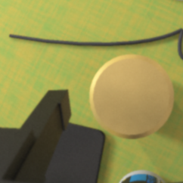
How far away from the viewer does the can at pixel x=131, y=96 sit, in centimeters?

The depth is 17.0 centimeters.

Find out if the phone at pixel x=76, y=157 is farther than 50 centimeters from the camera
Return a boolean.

False

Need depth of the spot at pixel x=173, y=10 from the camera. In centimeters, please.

Approximately 27.8 centimeters.

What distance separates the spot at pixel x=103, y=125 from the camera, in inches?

I'd estimate 6.9 inches.

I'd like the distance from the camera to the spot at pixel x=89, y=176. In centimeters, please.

Estimated at 29.4 centimeters.

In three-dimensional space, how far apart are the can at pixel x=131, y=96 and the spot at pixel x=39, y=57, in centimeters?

That's roughly 19.8 centimeters.

